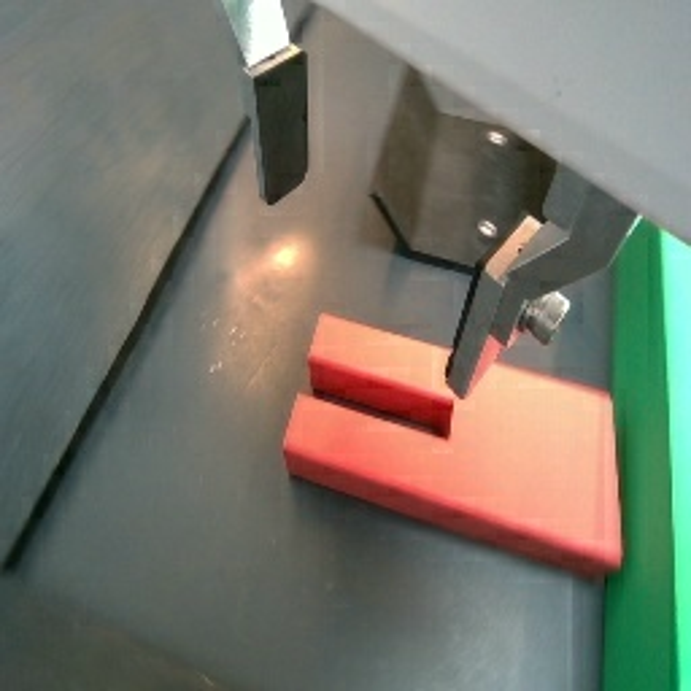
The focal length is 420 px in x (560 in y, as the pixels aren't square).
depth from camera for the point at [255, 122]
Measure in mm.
About 147 millimeters.
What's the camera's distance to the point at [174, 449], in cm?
The depth is 22.4 centimeters.
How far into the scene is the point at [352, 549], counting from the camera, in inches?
7.9 inches or so.
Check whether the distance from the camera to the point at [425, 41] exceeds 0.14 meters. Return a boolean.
False
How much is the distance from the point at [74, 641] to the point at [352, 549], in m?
About 0.119 meters.
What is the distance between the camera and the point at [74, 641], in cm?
Maybe 17.0 centimeters.
